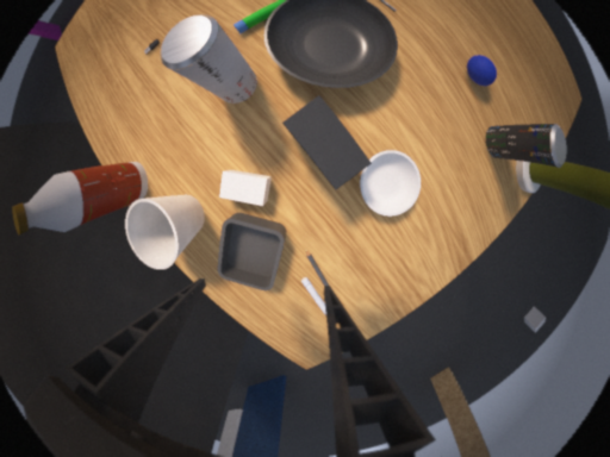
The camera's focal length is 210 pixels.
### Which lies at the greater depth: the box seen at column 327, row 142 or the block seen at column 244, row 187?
the block

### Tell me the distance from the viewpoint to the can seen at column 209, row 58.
0.109 metres

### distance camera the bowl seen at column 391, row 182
0.251 metres

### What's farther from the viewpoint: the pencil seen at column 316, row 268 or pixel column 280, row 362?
pixel column 280, row 362

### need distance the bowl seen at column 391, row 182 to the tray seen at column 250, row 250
0.211 metres

